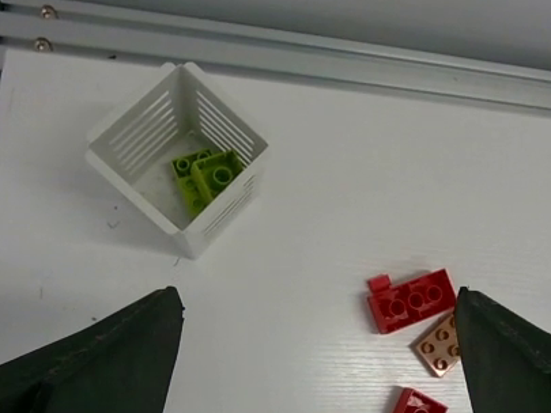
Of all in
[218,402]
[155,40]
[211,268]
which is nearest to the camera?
[218,402]

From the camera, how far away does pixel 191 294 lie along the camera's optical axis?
40.6 cm

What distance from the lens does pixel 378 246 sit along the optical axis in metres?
0.428

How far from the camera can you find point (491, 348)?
0.365 ft

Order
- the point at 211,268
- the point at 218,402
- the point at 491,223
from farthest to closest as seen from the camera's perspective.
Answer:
the point at 491,223 > the point at 211,268 > the point at 218,402

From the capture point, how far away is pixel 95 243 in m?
0.410

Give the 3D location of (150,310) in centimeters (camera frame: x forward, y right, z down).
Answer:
(13.1, -3.0, 2.5)

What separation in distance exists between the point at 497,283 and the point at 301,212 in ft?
0.576

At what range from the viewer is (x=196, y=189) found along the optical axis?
401 mm

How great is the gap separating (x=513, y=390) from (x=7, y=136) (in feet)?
1.374

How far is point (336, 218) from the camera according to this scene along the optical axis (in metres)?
0.432

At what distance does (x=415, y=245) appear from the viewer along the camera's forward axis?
1.414 feet

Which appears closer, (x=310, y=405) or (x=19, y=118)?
(x=310, y=405)

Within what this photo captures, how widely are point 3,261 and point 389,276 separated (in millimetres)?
286

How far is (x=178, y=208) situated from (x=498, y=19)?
1.060 ft

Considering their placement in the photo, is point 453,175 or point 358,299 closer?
point 358,299

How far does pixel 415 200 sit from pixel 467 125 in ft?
0.292

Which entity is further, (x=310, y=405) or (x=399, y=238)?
(x=399, y=238)

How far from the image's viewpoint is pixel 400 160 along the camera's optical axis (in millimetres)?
450

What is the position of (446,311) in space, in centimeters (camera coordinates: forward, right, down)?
(41.4, 13.8, 8.5)

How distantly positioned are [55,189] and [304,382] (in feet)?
0.772

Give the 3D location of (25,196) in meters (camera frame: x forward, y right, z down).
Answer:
(0.415, -0.182, -0.007)

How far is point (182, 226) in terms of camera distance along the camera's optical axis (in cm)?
41.5
